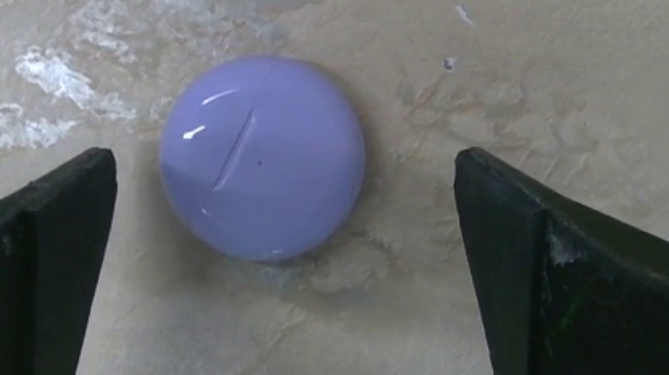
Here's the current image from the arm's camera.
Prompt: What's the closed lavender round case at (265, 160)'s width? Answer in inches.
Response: 1.9 inches

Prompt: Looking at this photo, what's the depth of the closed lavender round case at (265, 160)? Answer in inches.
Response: 5.8 inches

